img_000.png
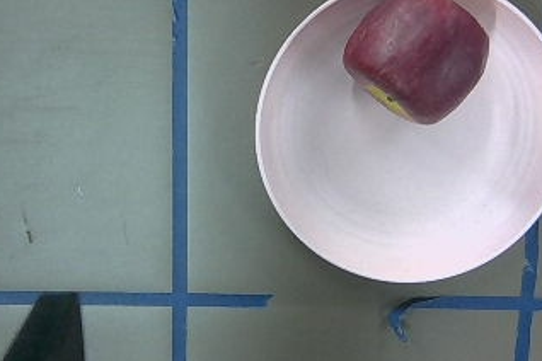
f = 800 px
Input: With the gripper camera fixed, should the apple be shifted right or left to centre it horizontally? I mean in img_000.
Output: Left
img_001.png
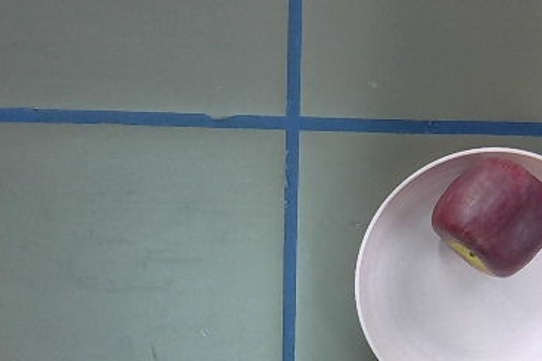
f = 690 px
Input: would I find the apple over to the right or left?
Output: Right
